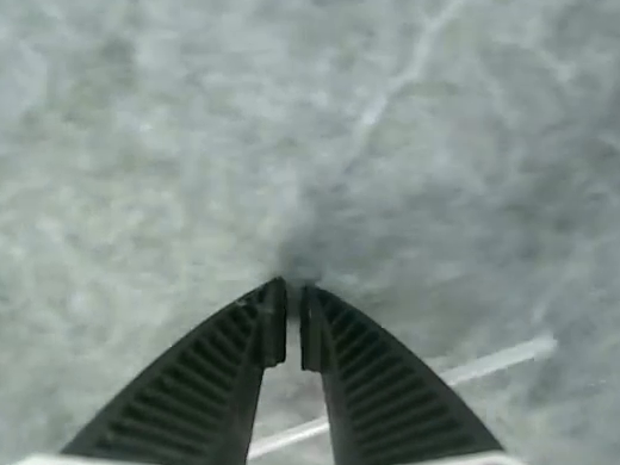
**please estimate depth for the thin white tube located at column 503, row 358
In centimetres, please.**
12.6

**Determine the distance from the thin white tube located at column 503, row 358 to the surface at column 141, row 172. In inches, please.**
3.6

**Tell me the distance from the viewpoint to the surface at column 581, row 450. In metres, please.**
0.133

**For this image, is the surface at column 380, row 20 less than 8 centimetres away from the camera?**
nope

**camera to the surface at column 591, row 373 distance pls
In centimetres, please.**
12.7

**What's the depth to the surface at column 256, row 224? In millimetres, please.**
117

